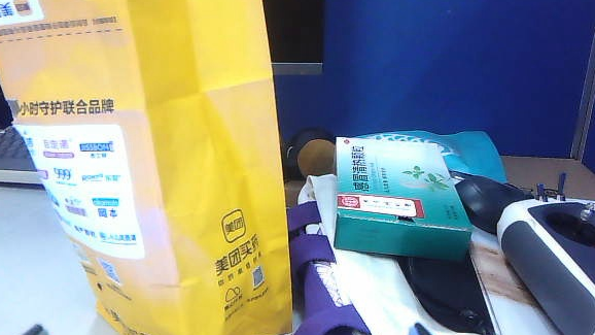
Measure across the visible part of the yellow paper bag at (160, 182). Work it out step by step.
Actual span: about 15.5 cm
Opposite edges: (50, 198), (280, 165)
Span in pixels = sqrt((280 - 50)^2 + (198 - 165)^2) = 232 px
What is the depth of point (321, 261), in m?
0.390
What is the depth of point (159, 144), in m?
0.265
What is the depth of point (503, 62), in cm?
66.5
